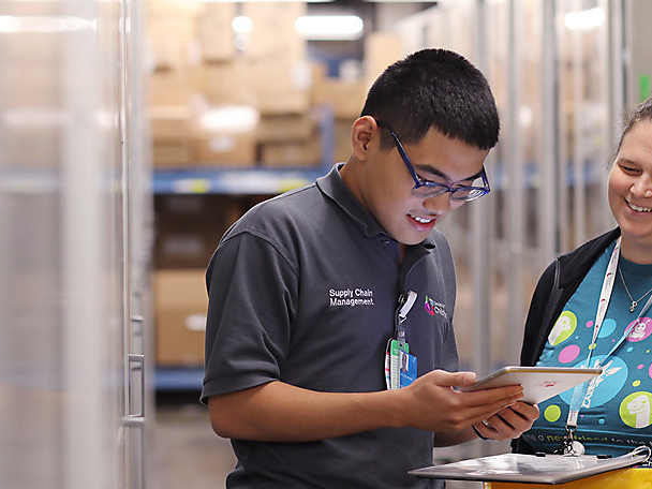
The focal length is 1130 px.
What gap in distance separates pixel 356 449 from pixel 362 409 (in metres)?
0.14

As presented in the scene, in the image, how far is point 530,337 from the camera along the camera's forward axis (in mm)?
2246

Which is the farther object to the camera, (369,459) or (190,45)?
(190,45)

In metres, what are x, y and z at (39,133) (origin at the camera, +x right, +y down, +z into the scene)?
(-0.23, -0.09, 0.91)

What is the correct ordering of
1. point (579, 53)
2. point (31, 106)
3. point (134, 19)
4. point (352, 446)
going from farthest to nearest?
point (579, 53), point (134, 19), point (352, 446), point (31, 106)

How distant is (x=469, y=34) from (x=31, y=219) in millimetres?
5740

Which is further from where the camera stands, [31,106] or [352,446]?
[352,446]

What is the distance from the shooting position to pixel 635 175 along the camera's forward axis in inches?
82.8

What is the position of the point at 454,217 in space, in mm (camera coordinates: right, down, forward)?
(806, -171, 7164)

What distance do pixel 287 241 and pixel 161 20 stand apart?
6.78 m

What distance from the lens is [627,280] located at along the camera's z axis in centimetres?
212

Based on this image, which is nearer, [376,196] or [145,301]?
[376,196]

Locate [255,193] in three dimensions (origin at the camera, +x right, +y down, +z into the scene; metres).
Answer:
(-0.54, -0.39, 8.70)

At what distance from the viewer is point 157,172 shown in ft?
27.7

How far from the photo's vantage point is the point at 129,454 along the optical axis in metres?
2.30

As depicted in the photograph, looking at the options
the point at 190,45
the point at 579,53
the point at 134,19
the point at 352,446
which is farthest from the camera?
the point at 190,45

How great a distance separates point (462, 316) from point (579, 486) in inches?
207

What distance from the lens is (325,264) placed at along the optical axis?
186 centimetres

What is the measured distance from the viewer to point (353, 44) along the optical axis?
13.6m

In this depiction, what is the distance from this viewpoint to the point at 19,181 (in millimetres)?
831

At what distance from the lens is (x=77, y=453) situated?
106 cm

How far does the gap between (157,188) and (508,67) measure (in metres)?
3.61

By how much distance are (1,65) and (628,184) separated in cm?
152
